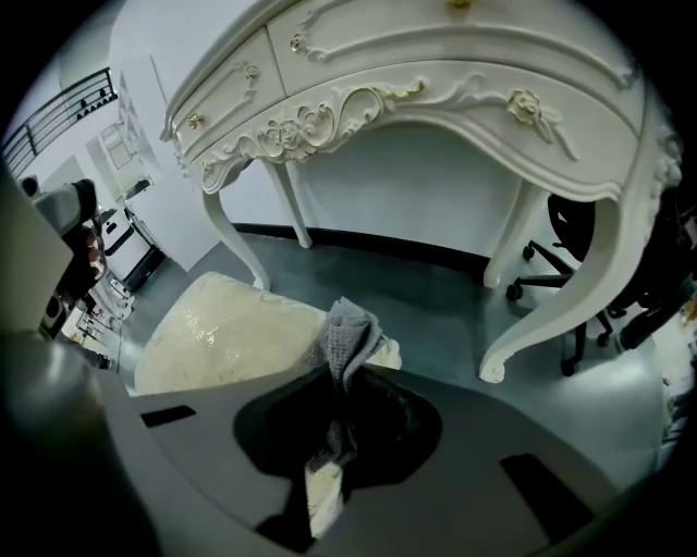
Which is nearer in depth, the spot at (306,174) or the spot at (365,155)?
the spot at (365,155)
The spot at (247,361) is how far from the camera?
~12.4cm
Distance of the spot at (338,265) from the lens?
~82.0cm
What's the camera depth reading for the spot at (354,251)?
~85.9cm
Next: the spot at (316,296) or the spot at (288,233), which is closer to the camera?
the spot at (316,296)
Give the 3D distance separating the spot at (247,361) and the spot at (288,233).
~102.6cm
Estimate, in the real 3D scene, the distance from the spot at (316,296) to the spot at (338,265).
~19.4cm
